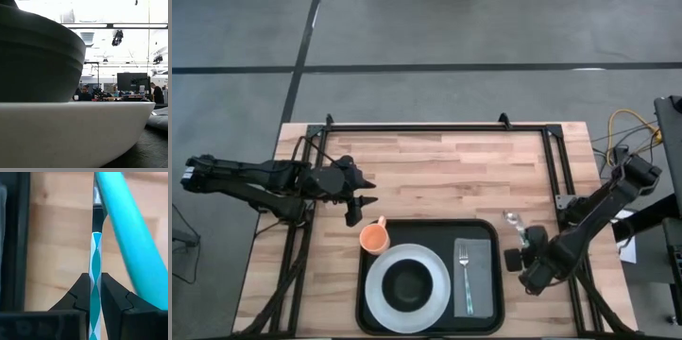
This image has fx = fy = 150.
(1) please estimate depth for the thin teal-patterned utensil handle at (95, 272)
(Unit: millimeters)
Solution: Approximately 97 mm.
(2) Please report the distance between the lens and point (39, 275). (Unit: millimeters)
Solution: It's about 185 mm away.
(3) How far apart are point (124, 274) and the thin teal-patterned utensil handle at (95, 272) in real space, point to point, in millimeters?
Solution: approx 91 mm
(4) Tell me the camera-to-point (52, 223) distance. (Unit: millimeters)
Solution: Close to 171 mm.
